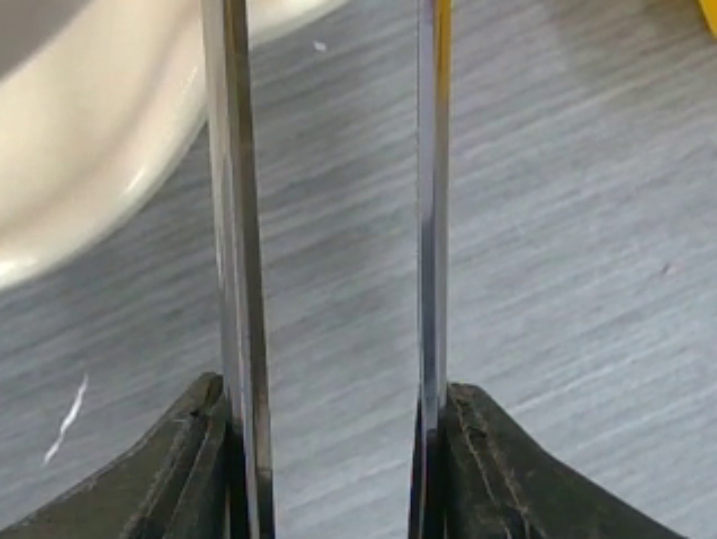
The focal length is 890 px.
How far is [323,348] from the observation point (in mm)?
225

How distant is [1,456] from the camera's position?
8.76 inches

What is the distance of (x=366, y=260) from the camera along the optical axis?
22.4 centimetres

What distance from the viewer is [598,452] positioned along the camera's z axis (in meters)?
0.234

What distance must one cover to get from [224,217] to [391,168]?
0.043m

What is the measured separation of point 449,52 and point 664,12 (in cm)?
5.5

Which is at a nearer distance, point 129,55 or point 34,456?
point 129,55

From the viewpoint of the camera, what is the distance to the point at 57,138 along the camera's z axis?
0.670 ft

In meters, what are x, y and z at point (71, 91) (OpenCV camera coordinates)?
(-0.066, -0.041, 0.204)

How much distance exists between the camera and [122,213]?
0.681ft

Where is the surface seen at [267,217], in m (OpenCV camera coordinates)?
(-0.023, -0.013, 0.220)

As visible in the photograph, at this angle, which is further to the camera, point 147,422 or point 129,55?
point 147,422

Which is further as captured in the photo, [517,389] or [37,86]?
[517,389]

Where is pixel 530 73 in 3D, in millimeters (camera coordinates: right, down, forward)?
(43, -49, 221)

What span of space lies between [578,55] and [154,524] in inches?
6.83

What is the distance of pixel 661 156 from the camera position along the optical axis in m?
0.226

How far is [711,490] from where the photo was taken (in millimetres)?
238

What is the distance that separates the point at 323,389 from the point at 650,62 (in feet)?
0.383

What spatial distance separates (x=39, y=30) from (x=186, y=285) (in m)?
0.142

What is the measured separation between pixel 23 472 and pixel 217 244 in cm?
7.7

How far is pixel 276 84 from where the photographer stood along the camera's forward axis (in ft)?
0.711
